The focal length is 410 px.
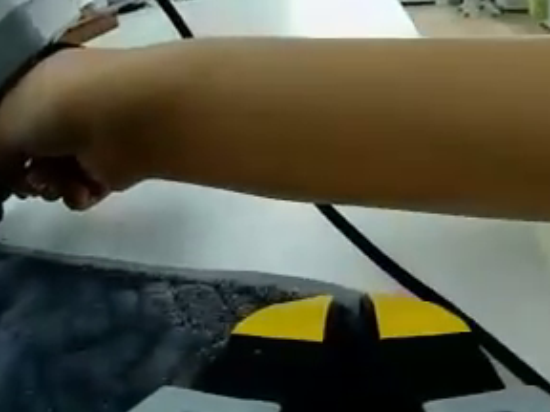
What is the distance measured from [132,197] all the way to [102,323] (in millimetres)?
99

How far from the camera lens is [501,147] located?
94 mm

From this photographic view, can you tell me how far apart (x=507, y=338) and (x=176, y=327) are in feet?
0.339

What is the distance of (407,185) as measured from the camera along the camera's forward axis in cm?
10.6

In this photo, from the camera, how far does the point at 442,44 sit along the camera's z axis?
99 millimetres

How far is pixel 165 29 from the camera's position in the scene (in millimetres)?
752

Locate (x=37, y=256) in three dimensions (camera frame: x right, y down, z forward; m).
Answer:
(-0.116, 0.030, 0.172)

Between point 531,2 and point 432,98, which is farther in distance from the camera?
point 531,2

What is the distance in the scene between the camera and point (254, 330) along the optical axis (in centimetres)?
9.8

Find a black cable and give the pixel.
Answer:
(396,271)

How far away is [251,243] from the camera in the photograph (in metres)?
0.171

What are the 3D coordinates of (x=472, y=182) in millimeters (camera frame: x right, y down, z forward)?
(54, -5, 101)

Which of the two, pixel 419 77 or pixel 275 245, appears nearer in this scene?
pixel 419 77

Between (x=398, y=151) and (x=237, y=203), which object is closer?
(x=398, y=151)

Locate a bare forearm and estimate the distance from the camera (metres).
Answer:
[491,119], 0.093 metres

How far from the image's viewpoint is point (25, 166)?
0.509ft

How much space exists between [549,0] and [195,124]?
4.127 m

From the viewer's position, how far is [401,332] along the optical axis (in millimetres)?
91

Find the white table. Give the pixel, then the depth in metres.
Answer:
[243,224], 0.182 metres

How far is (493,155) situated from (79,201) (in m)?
0.172
